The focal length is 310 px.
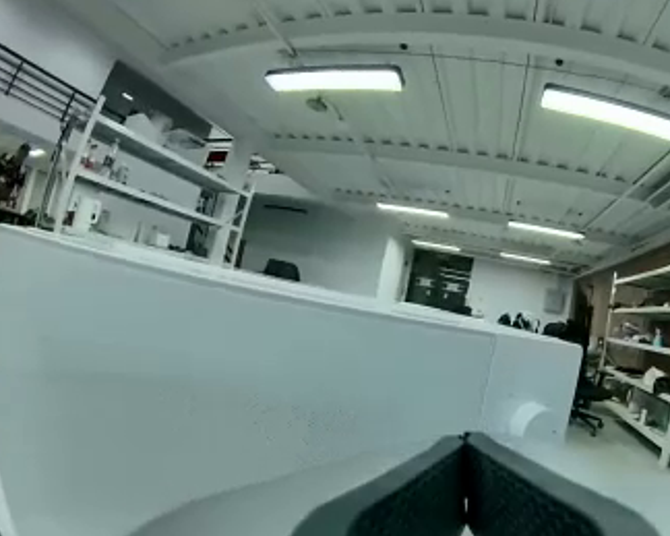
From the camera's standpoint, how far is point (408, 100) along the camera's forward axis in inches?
111.60

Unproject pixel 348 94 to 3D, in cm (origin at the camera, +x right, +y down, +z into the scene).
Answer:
(4.5, -175.4, 306.7)

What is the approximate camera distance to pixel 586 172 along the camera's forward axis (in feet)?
8.917

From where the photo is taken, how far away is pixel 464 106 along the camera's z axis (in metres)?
2.600

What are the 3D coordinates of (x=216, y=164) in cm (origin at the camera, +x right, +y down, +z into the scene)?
(-211.5, -175.5, 562.2)

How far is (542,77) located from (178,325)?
8.950 feet

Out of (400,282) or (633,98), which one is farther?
(400,282)

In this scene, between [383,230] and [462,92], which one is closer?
[462,92]

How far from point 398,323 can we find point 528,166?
3739 mm

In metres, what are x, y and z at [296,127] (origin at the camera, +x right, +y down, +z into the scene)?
(-0.571, -1.822, 4.148)

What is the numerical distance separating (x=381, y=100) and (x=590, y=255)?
139.32 inches

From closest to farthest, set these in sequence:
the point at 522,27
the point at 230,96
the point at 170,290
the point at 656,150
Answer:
the point at 170,290 → the point at 522,27 → the point at 656,150 → the point at 230,96

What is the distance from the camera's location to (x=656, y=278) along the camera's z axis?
2189mm

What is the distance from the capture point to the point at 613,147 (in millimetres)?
2121

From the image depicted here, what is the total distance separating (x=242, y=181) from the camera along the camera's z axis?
14.044ft

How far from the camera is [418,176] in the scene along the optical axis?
419.1cm

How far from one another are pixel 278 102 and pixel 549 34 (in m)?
2.985

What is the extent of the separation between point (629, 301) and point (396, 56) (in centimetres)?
404.4

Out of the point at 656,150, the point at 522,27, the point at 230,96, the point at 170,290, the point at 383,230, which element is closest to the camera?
the point at 170,290

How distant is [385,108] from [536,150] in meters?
1.683

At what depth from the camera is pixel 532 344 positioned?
0.653 feet

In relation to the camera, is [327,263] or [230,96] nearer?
[230,96]

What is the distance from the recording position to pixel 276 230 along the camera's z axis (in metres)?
5.406
